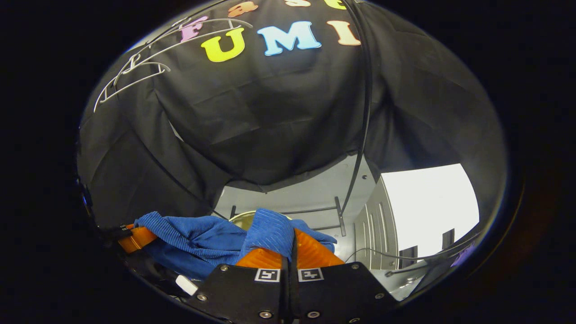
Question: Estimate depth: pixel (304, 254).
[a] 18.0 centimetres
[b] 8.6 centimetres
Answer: b

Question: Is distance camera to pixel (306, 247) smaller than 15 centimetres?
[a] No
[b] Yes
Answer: b

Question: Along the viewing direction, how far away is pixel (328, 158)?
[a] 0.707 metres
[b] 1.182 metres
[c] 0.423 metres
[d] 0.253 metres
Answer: b

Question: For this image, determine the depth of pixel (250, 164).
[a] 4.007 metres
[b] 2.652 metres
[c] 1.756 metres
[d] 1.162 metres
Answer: d

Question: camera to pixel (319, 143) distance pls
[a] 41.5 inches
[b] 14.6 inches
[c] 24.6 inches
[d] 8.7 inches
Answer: a

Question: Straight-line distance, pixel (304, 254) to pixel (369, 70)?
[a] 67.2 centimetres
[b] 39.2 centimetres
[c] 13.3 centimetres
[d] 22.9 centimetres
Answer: b

